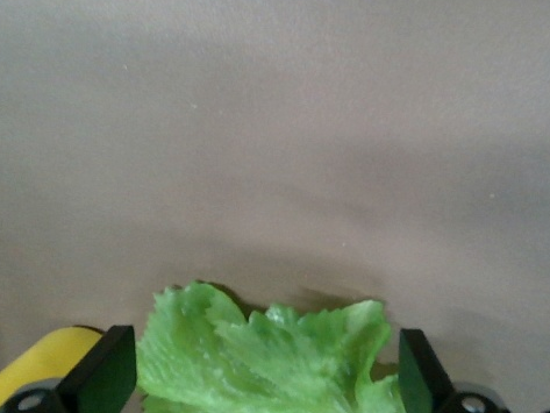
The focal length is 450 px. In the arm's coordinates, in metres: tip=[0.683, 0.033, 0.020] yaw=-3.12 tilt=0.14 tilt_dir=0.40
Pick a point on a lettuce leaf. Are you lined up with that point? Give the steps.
Lettuce leaf: pixel (272, 382)
Going straight down, the gripper lands at: (272, 334)
Error right in the image ≈ -0.001 m
Error up in the image ≈ -0.023 m
Image right, in the arm's axes = (cos(yaw), sin(yaw)) = (cos(-3.12), sin(-3.12)) = (-1.000, -0.022)
Image up, in the arm's axes = (-sin(yaw), cos(yaw)) = (0.022, -1.000)
Move = error right × image right + error up × image up = -0.001 × (-1.000, -0.022) + (-0.023) × (0.022, -1.000) = (0.000, 0.023) m
New position = tip + move = (0.683, 0.033) + (0.000, 0.023) = (0.683, 0.056) m
Length of the move = √(0.000² + 0.023²) = 0.023 m
Lined up (within 0.02 m)? 0.023 ≥ 0.02, so no
